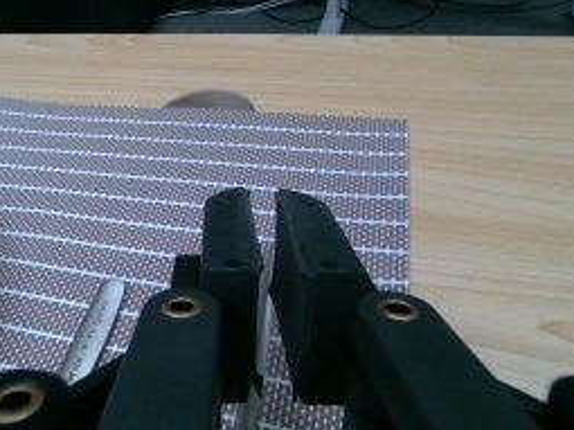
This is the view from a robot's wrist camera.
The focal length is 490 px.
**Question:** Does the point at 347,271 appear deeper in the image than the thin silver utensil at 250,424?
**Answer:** no

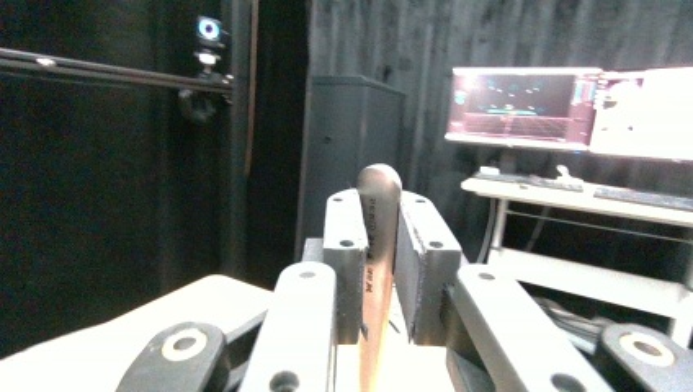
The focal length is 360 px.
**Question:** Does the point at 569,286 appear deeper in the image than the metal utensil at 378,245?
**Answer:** yes

